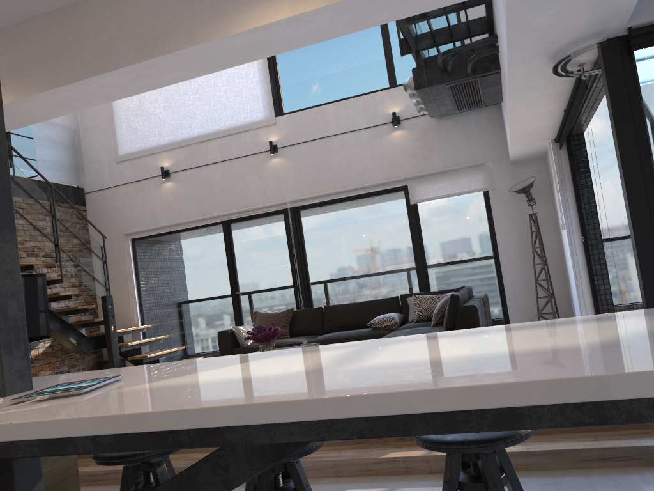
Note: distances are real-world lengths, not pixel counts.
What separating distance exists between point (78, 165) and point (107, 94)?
5730 mm

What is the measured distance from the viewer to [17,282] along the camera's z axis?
1.65 meters

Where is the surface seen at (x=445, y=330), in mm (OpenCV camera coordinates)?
(1006, 644, 4807)

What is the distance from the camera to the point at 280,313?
700 cm

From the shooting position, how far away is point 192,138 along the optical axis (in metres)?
8.11

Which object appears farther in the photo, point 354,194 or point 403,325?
point 354,194

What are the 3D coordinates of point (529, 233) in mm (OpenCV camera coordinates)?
(2391, -250, 6678)

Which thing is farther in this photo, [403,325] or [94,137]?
[94,137]

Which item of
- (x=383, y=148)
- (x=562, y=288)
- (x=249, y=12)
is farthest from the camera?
(x=383, y=148)

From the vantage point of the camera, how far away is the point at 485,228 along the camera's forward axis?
692cm

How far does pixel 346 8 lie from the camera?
277 cm

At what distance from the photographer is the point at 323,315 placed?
6990 millimetres

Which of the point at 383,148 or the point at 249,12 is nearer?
the point at 249,12

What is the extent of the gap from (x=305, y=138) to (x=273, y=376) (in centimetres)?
663

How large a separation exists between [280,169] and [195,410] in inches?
271

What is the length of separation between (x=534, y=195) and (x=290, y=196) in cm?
309

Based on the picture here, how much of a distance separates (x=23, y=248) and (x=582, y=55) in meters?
6.94

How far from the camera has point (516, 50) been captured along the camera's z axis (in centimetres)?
318

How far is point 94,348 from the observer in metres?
7.74

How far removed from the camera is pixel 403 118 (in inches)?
282

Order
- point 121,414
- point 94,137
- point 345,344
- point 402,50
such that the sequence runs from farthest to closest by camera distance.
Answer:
point 94,137
point 402,50
point 345,344
point 121,414

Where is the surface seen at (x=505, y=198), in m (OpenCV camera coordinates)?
(2.13, -0.67, 6.77)

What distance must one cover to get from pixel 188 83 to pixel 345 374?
783cm
